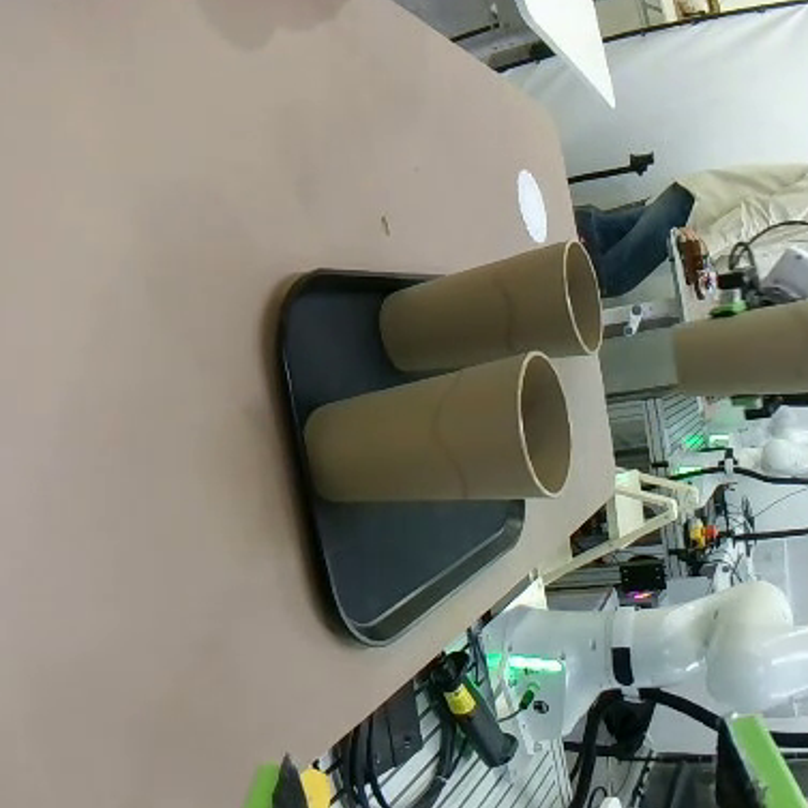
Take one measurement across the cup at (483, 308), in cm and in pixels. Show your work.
True span: about 16.4 cm
Opposite edges: (379, 319), (598, 296)
Span in pixels = sqrt((598 - 379)^2 + (319 - 296)^2) = 220 px
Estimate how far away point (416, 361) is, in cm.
56.8
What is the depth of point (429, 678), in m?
0.862
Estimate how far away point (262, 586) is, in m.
0.428
